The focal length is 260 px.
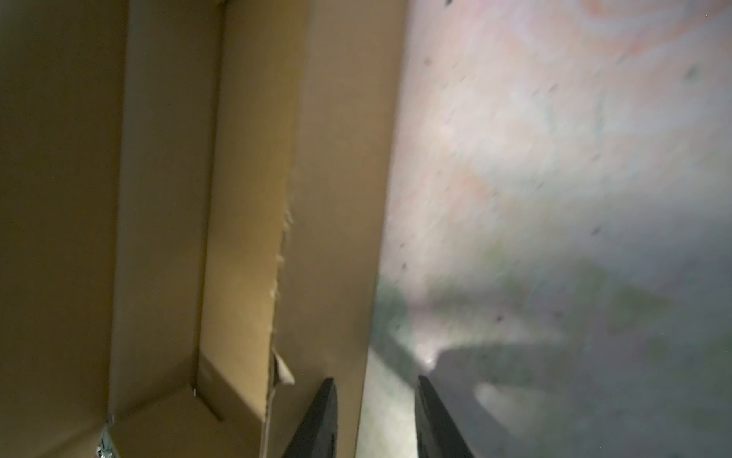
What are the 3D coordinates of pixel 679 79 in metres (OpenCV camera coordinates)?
(0.076, -0.034, 0.064)

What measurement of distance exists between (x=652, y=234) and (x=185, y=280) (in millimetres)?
208

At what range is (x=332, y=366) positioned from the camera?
3.98 inches

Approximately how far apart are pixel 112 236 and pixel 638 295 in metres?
0.206

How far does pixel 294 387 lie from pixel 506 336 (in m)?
0.073

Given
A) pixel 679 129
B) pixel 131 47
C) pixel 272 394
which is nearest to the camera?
pixel 679 129

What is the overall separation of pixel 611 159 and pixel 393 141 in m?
0.070

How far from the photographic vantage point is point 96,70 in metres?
0.121

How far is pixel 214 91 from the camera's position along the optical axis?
16.3cm

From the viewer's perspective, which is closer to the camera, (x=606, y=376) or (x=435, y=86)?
(x=606, y=376)

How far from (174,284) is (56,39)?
11.1 cm

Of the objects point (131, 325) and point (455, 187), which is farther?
point (131, 325)

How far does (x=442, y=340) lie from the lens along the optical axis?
0.314 feet

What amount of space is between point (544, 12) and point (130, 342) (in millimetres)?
225

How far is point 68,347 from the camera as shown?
12.3 centimetres

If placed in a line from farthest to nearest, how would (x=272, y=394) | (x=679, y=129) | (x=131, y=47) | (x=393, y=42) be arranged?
(x=131, y=47) > (x=393, y=42) > (x=272, y=394) > (x=679, y=129)

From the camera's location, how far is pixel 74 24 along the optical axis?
0.114m

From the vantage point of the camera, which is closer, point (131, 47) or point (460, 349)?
point (460, 349)

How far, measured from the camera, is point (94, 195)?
125 mm

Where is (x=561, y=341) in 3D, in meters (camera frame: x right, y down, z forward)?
(0.057, 0.031, 0.075)

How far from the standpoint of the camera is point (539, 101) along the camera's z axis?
0.081m

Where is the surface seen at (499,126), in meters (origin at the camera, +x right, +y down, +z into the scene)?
(0.044, -0.031, 0.087)

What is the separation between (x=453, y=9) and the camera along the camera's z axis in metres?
0.098
